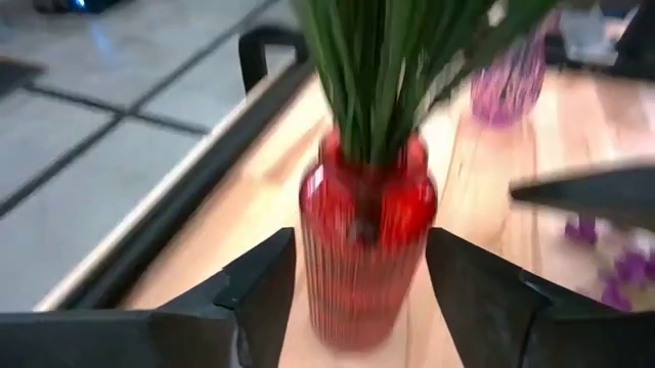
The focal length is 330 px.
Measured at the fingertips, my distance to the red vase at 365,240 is 0.4 centimeters.
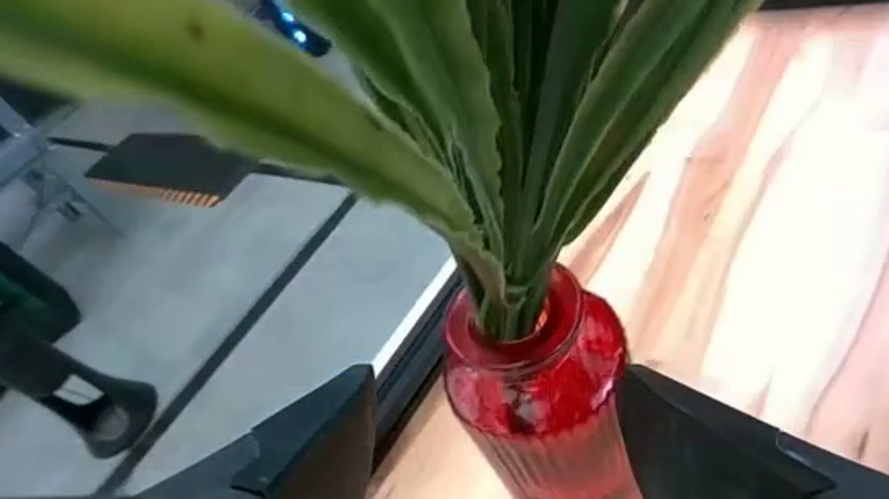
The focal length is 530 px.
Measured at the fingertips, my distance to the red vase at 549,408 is 2.6 centimeters.
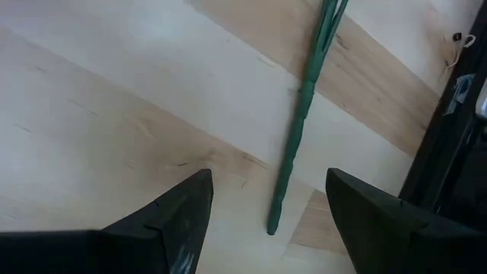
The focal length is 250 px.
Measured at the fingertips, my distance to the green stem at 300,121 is 3.3 centimeters.
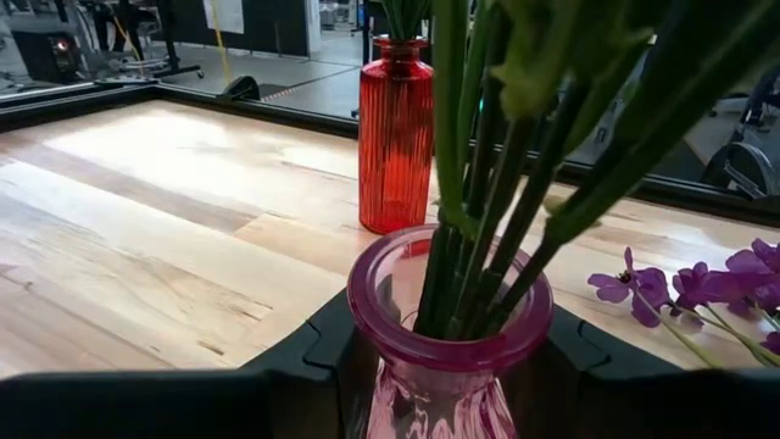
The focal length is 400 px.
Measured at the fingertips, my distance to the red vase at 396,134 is 16.6 centimeters.
